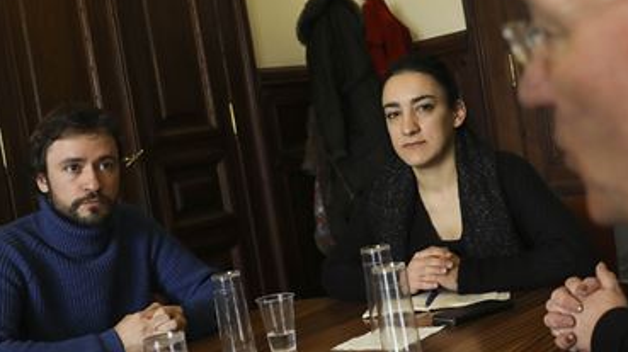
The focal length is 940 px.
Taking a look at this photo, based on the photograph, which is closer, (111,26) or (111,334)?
(111,334)

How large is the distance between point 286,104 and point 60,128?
230 centimetres

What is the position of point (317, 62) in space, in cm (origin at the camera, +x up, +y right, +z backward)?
(55, 1, -460)

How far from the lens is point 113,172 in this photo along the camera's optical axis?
8.31 feet

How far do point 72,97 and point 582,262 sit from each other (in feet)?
7.80

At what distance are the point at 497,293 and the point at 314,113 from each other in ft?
8.79

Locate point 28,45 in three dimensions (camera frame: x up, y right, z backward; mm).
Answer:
(519, -1135, -3700)

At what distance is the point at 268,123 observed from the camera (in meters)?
4.58

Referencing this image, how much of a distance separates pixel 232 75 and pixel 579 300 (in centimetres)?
322

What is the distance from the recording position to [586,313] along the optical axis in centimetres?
139

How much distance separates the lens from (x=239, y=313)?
5.90 ft

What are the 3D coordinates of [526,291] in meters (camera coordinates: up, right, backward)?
(-0.26, 0.47, -2.07)

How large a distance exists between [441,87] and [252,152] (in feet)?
6.49

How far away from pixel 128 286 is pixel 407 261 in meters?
0.78

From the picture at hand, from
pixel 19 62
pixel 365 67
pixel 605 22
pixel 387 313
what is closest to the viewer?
pixel 605 22

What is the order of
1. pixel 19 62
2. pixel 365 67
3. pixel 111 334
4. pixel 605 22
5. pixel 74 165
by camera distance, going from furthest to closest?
pixel 365 67 > pixel 19 62 > pixel 74 165 > pixel 111 334 > pixel 605 22

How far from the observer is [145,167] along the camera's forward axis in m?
4.00

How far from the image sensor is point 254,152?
452 centimetres

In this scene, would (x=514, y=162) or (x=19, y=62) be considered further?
(x=19, y=62)

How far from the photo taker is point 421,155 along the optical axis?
261 centimetres

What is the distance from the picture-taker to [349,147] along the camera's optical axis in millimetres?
4489

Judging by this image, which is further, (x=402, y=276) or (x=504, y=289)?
(x=504, y=289)

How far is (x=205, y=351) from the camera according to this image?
1965 mm
